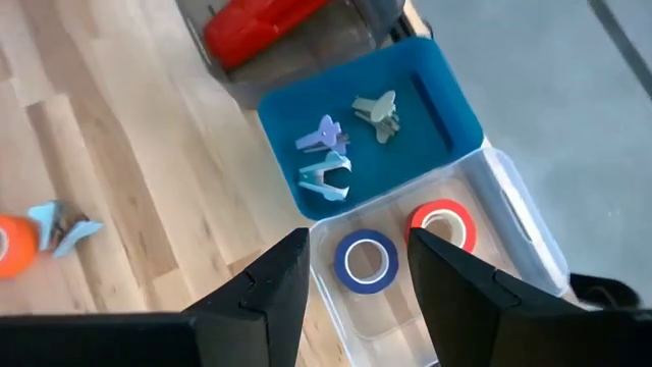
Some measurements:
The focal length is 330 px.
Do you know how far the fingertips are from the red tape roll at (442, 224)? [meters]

0.228 meters

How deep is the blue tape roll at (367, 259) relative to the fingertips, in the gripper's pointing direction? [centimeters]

19.1 centimeters

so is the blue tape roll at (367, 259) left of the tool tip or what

nope

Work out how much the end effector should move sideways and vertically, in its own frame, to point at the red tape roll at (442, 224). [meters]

0.095 meters to the right, 0.093 meters down

